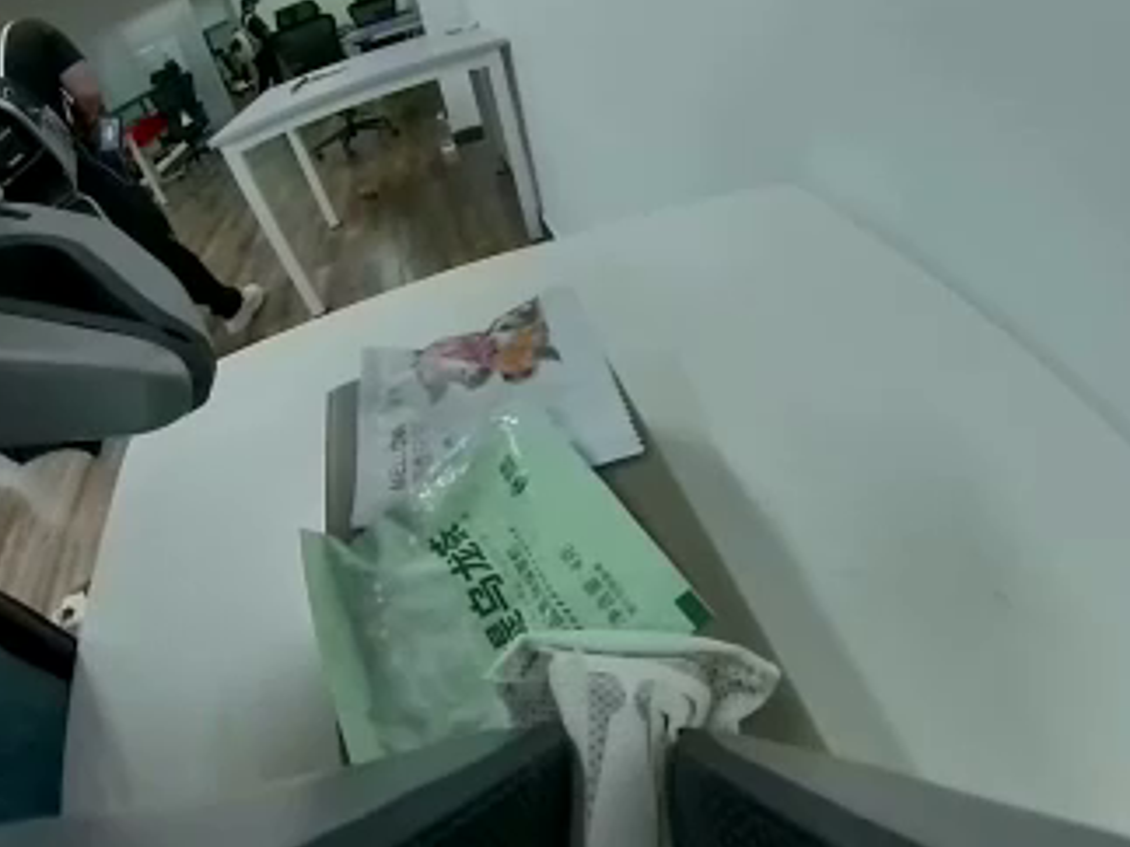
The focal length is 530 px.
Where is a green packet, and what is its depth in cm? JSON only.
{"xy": [509, 540], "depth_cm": 14.6}
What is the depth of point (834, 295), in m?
0.330
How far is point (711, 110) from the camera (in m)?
0.533
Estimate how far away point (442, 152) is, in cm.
276.5
